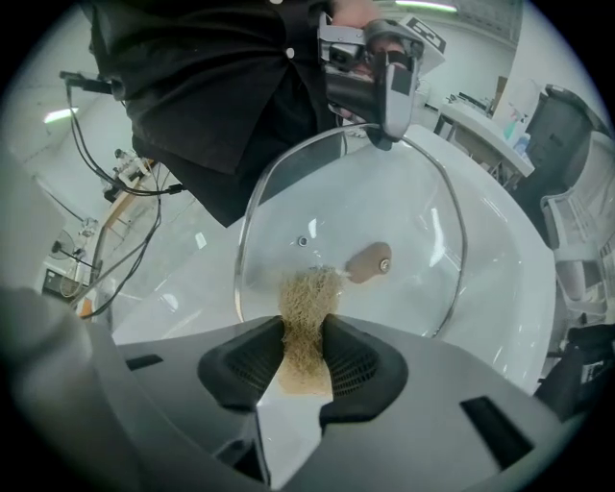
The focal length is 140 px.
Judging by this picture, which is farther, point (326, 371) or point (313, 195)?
point (313, 195)

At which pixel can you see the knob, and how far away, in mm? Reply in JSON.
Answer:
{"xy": [385, 266], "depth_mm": 156}

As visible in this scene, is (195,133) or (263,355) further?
(195,133)

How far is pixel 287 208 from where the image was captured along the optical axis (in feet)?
0.461

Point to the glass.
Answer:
[404,211]

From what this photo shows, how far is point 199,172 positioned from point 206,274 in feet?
0.400

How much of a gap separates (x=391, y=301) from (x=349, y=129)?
0.758 ft

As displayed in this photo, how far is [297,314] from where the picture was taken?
10.1 centimetres

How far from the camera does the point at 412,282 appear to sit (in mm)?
197

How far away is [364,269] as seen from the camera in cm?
16.7

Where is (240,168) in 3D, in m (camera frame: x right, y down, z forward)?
(-0.077, -0.088, 0.153)

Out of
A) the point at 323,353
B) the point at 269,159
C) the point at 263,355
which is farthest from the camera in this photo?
the point at 269,159

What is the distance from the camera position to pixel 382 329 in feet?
0.230

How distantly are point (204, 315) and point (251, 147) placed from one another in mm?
198

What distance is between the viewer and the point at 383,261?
15.5 cm

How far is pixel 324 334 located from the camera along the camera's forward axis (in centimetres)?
9.7

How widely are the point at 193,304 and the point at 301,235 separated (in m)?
0.135

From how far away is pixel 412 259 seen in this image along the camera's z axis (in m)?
0.201

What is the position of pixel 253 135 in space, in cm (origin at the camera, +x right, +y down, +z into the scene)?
(-6.3, -12.9, 14.5)
